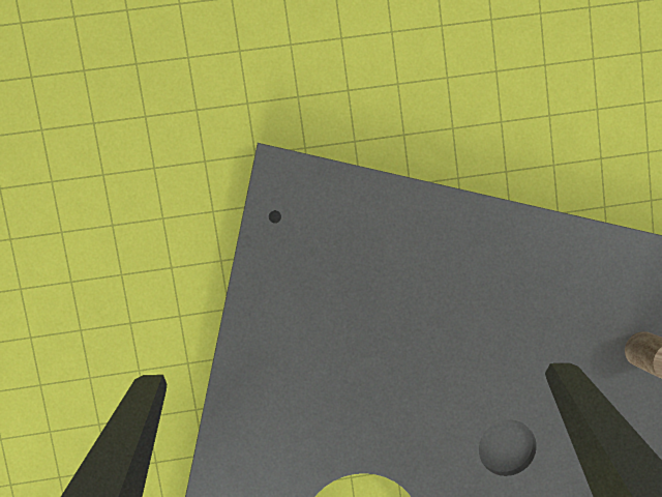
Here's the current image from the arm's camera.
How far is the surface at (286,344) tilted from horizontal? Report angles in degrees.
0°
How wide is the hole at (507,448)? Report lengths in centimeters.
2.5 cm
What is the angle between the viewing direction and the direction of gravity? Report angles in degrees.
6°
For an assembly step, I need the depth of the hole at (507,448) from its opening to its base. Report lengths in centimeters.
0.3 cm
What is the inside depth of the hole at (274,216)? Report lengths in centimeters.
0.4 cm
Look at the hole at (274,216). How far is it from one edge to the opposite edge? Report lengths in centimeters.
0.5 cm
